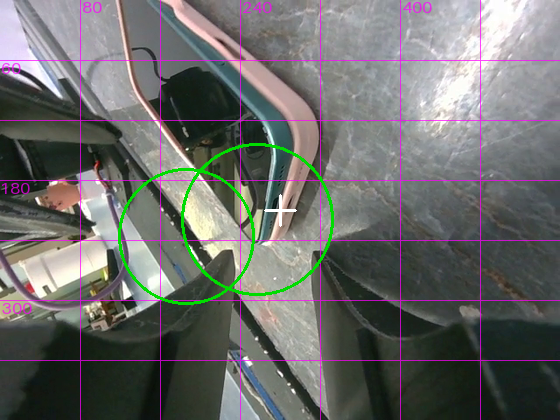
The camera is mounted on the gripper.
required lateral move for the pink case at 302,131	right
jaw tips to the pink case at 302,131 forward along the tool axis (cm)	1.5
